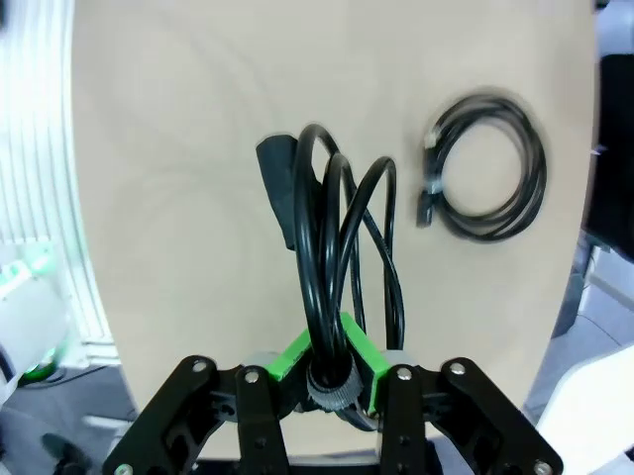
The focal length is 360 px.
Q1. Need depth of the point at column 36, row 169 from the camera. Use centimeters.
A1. The z-distance from the camera to the point at column 36, row 169 is 41.1 cm.

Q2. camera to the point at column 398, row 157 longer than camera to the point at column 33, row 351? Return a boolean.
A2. False

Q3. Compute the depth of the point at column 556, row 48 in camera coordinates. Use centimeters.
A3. The depth at the point at column 556, row 48 is 29.8 cm.

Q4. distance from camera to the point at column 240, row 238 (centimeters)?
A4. Measured from the camera, the point at column 240, row 238 is 34.0 cm away.

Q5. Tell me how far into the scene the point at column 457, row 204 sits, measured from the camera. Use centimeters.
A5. Looking through the camera, the point at column 457, row 204 is about 35.5 cm away.

